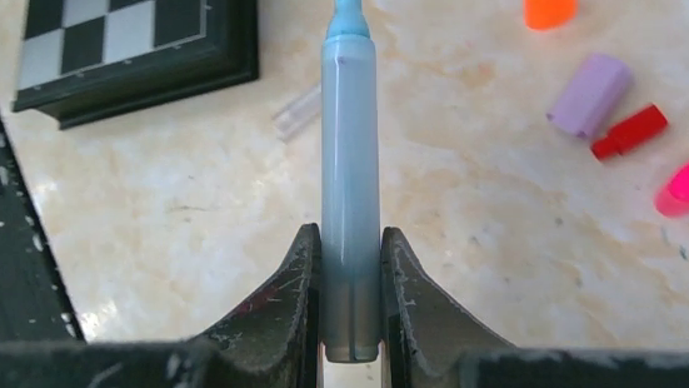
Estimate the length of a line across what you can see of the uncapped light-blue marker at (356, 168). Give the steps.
Actual size ≈ 1.3 cm
Edges: (321, 168), (378, 168)
Apparent size = 378 - 321 = 57 px
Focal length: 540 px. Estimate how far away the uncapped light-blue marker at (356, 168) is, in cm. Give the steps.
Depth = focal length × actual size / apparent size = 540 × 1.3 / 57 = 12.3 cm
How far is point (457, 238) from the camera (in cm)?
27.1
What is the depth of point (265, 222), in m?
0.307
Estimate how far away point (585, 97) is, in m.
0.252
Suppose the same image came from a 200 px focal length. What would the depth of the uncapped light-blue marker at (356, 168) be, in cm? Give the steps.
Depth = focal length × actual size / apparent size = 200 × 1.3 / 57 = 4.6 cm
